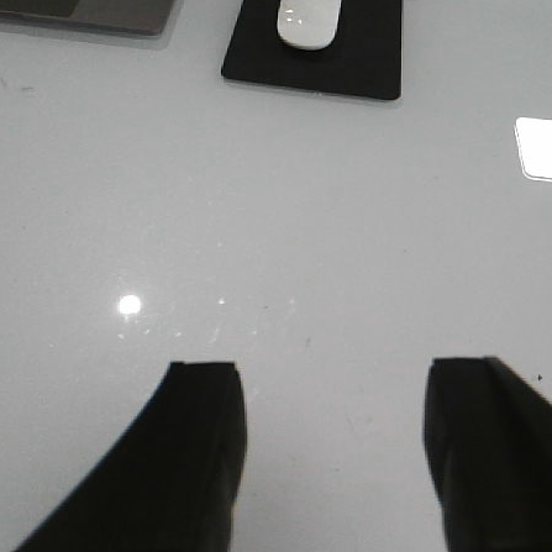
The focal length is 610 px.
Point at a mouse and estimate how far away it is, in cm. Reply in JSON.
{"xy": [309, 8], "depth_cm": 58.4}
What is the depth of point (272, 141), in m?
0.501
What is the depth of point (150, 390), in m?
0.362
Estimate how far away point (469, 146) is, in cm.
52.0
